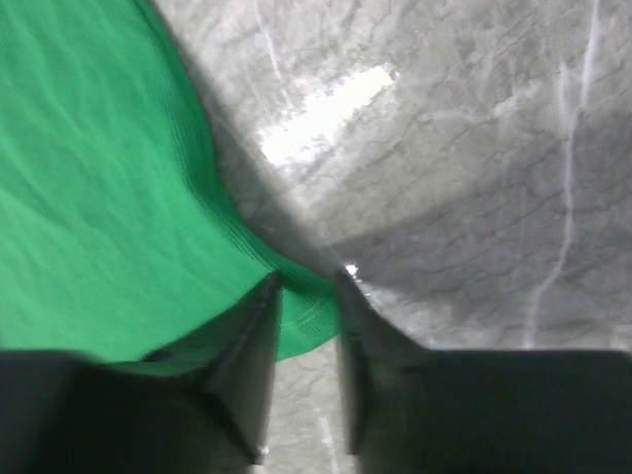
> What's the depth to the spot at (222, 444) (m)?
0.070 m from the camera.
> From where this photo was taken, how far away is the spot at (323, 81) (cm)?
It's roughly 13.3 cm from the lens.
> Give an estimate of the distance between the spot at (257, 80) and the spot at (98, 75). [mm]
I get 73 mm.
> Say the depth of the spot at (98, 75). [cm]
Estimated at 16.6 cm.
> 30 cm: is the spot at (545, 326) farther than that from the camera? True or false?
false
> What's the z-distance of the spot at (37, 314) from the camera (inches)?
Roughly 10.7 in from the viewpoint.
